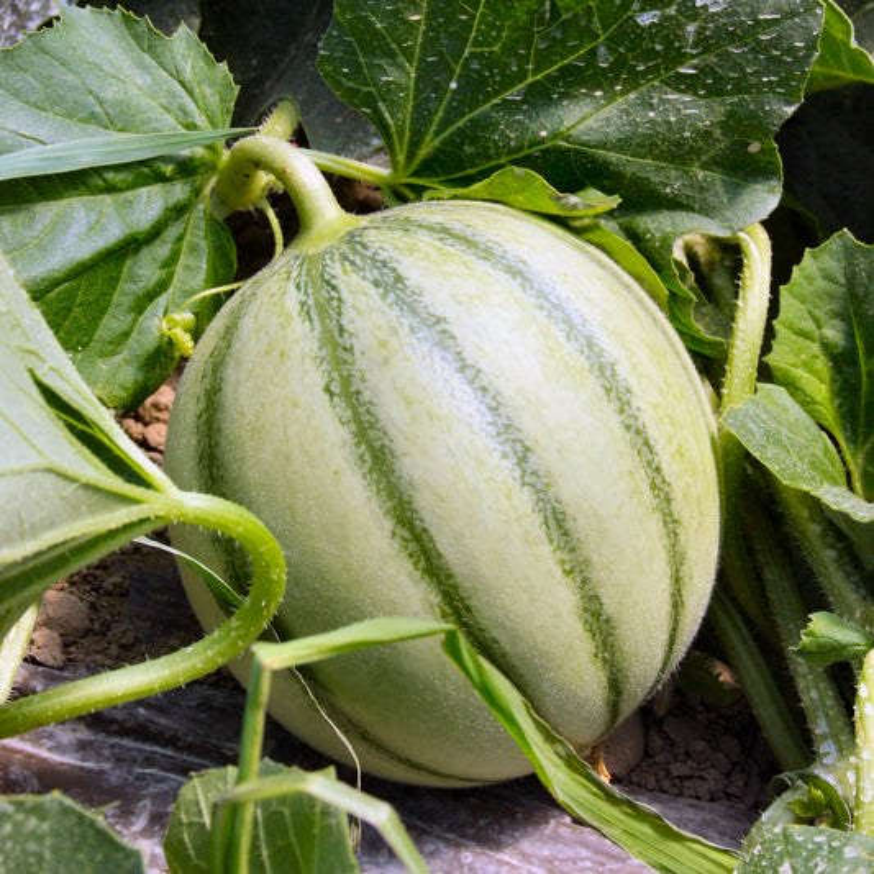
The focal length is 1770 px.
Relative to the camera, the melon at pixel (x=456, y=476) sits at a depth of 42.7 centimetres.
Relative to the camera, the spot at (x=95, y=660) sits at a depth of 54.4 centimetres.
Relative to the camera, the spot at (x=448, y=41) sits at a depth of 50.1 centimetres.
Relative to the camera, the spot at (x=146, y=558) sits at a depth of 57.4 centimetres.
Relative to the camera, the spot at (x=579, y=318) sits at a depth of 44.9 centimetres.
